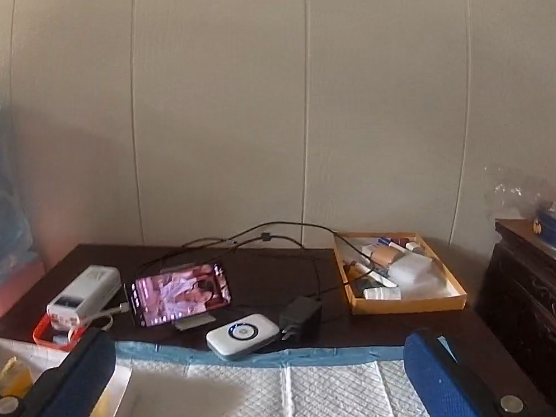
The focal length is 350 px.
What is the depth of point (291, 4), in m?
0.626
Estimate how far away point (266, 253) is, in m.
0.766
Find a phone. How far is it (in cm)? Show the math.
Position in the image: (192, 290)
Edge pixels: (173, 271), (185, 317)
Span in the image = √((185 − 173)² + (317 − 271)²) = 48 px
Actual span ≈ 7.3 cm
Distance = focal length × actual span / span in the image = 350 × 7.3 / 48 = 53.2 cm
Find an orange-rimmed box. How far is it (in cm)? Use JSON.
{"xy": [453, 300], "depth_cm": 51.0}
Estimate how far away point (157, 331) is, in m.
0.485
